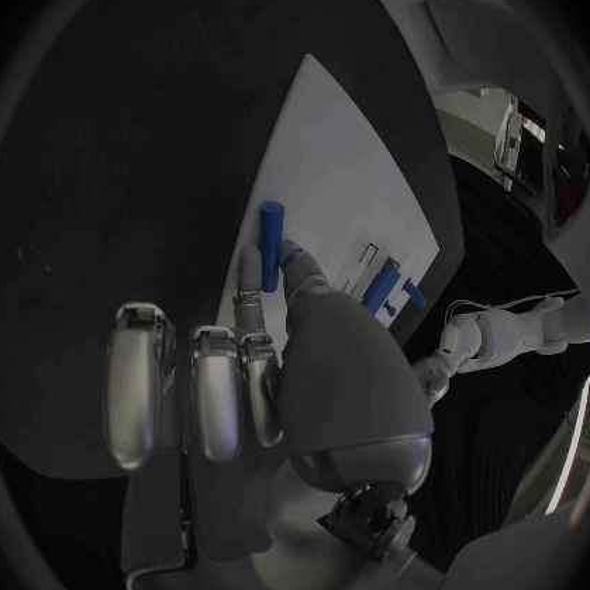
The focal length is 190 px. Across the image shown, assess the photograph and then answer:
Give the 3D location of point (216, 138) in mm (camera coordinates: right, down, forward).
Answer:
(-40, -66, 82)

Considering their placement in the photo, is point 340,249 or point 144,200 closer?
point 144,200

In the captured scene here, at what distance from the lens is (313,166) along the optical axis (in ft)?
0.387

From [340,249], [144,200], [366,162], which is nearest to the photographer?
[144,200]

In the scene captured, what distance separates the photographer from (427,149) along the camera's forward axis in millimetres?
167

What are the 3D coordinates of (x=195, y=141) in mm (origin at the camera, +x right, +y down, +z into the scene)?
(-49, -63, 77)

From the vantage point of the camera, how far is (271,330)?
18.1 cm

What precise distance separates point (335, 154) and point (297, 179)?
33 millimetres

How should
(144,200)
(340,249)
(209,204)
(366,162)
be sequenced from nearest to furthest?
(144,200) → (209,204) → (366,162) → (340,249)

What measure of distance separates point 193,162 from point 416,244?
291mm

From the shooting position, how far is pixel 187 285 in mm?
116

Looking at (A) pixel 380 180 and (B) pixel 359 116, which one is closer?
(B) pixel 359 116

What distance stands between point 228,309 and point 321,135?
120 millimetres

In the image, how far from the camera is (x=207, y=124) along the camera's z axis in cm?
7.6

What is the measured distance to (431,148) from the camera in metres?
0.169

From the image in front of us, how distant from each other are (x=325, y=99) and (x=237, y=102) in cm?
5.6

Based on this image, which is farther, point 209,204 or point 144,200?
point 209,204

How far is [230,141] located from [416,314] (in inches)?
22.79

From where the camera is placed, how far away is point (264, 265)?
13.0 centimetres

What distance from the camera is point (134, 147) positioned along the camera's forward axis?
61mm

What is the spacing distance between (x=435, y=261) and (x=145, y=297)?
1.616 feet

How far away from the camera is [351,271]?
0.606ft

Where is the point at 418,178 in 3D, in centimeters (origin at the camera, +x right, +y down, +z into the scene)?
(14.6, -11.1, 18.3)
